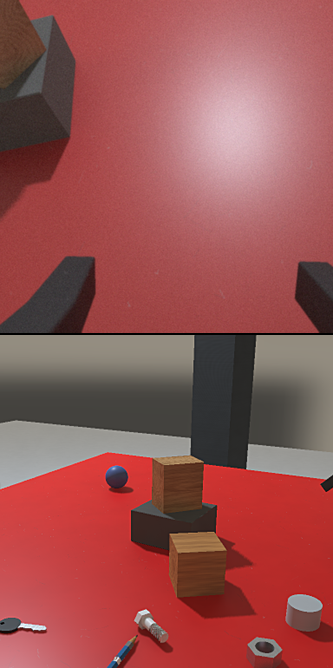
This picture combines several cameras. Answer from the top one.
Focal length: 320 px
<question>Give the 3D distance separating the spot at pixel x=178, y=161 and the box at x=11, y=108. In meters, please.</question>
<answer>About 0.117 meters.</answer>
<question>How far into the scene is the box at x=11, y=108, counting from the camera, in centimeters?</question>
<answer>About 21.2 centimeters.</answer>
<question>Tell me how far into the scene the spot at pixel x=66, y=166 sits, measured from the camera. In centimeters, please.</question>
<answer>About 22.7 centimeters.</answer>
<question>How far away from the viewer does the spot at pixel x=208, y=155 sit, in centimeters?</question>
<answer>About 21.1 centimeters.</answer>
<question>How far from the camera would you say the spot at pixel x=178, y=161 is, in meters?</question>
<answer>About 0.213 meters.</answer>
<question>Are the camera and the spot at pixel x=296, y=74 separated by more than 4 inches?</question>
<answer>Yes.</answer>
